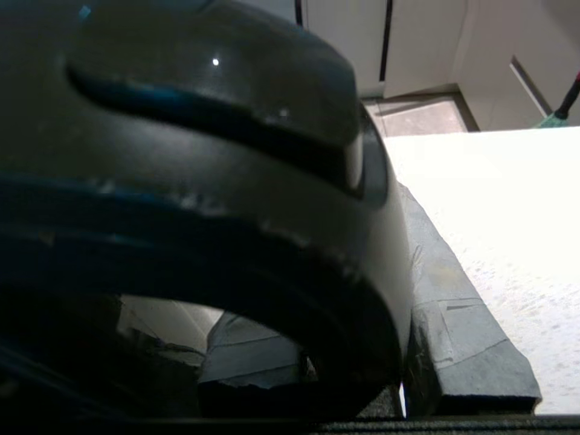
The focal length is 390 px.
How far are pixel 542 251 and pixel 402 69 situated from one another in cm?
154.9

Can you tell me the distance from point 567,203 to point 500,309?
0.16 m

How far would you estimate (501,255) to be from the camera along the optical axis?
363 mm

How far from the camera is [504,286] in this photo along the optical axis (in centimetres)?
34.3

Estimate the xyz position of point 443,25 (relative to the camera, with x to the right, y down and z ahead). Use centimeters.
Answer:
(63.5, -79.7, 157.2)

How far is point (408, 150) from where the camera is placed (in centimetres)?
46.9

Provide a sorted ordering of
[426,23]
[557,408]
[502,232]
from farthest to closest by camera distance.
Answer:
1. [426,23]
2. [502,232]
3. [557,408]

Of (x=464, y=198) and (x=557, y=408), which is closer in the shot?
(x=557, y=408)

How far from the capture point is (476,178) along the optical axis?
0.43 meters

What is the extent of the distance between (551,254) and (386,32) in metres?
1.48

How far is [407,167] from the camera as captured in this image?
0.45m

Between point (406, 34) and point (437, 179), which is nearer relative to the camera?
point (437, 179)

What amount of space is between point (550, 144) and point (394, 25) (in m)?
1.32

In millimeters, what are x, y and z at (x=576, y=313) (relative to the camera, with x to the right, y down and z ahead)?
(249, 84, 321)

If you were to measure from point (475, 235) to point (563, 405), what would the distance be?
6.30 inches

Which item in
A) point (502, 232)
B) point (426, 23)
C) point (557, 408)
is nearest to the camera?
point (557, 408)

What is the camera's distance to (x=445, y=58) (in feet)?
5.52

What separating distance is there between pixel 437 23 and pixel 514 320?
5.215 feet

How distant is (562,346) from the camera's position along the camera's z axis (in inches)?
12.07

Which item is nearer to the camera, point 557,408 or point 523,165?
point 557,408

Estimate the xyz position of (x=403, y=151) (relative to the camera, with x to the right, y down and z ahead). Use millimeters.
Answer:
(139, -80, 467)

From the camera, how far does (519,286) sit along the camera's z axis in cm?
34.2

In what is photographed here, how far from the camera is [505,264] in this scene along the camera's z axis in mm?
357
